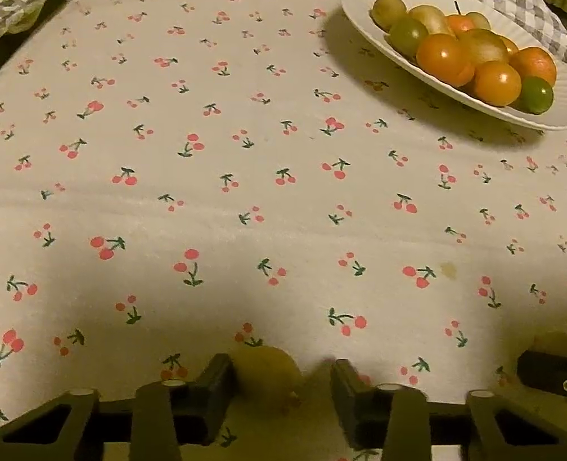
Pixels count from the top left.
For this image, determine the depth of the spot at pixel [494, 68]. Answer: It's 249mm away.
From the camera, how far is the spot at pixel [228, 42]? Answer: Somewhere near 292mm.
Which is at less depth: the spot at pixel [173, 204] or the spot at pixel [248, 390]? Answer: The spot at pixel [248, 390] is nearer.
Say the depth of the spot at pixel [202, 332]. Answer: Roughly 168mm from the viewpoint.
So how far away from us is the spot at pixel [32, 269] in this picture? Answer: That's 171mm.
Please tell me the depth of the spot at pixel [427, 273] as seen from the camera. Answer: 200mm.
